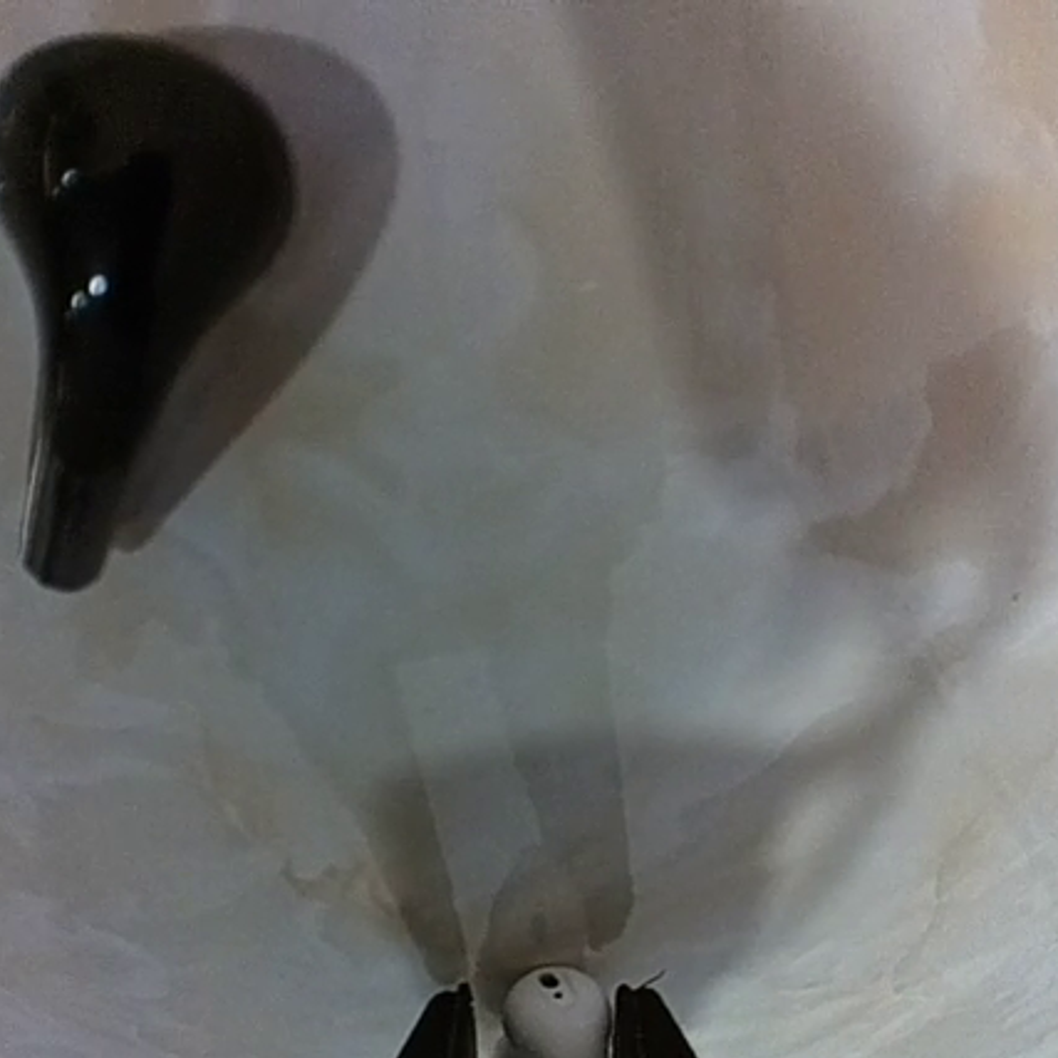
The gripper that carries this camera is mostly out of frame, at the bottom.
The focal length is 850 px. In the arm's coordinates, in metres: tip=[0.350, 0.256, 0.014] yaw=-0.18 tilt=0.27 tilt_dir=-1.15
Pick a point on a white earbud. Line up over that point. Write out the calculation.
White earbud: pixel (556, 1009)
Spot straight below the gripper: (544, 1027)
Offset right in the image ≈ 0.001 m
Offset up in the image ≈ 0.009 m
Image right, in the arm's axes = (cos(yaw), sin(yaw)) = (cos(-0.18), sin(-0.18)) = (0.984, -0.179)
Image up, in the arm's axes = (-sin(yaw), cos(yaw)) = (0.179, 0.984)
Move = offset right · image right + offset up · image up = 0.001 · (0.984, -0.179) + 0.009 · (0.179, 0.984) = (0.003, 0.009) m
New position = tip + move = (0.350, 0.256) + (0.003, 0.009) = (0.353, 0.265) m
Length of the move = √(0.003² + 0.009²) = 0.009 m
Already lined up (within 0.02 m)? 0.009 < 0.02, so yes
